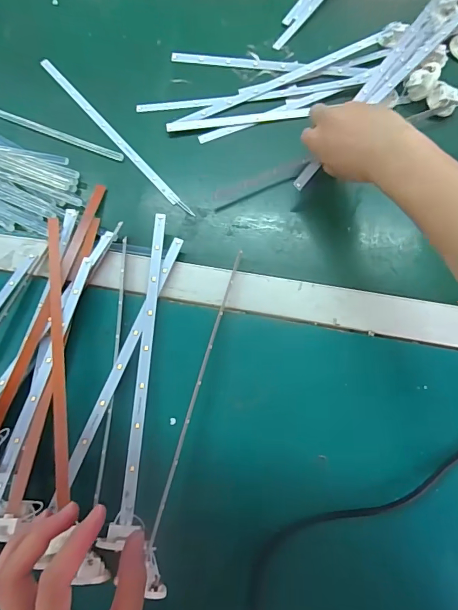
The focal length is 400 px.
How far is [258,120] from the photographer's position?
0.460 metres

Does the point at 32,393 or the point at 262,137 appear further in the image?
the point at 262,137

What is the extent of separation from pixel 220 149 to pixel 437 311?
0.928ft

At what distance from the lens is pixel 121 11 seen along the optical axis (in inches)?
20.49

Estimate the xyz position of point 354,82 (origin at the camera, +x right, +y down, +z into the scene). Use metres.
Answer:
(0.142, -0.253, 0.456)

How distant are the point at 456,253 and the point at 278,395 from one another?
17.7cm

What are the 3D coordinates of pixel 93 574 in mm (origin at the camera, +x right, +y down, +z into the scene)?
(-98, 196, 292)

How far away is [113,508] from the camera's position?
0.312m

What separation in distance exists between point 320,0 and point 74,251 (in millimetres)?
437

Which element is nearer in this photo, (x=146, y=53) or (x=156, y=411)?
(x=156, y=411)

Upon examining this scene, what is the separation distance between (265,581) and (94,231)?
34.9cm

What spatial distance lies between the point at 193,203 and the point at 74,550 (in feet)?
1.059

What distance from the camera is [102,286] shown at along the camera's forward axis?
389 mm

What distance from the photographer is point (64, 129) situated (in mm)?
468

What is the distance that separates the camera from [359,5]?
50.0cm

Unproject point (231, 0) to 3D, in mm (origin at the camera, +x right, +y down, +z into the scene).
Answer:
(3, -394, 521)

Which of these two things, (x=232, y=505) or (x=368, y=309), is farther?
(x=368, y=309)

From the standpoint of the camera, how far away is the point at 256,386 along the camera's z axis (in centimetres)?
35.4

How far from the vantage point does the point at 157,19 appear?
51.7 centimetres

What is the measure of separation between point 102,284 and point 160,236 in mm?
74

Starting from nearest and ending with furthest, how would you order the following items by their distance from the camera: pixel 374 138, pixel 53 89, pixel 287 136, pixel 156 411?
1. pixel 374 138
2. pixel 156 411
3. pixel 287 136
4. pixel 53 89

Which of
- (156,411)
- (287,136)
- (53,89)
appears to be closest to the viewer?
(156,411)

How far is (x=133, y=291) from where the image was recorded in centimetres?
38.4
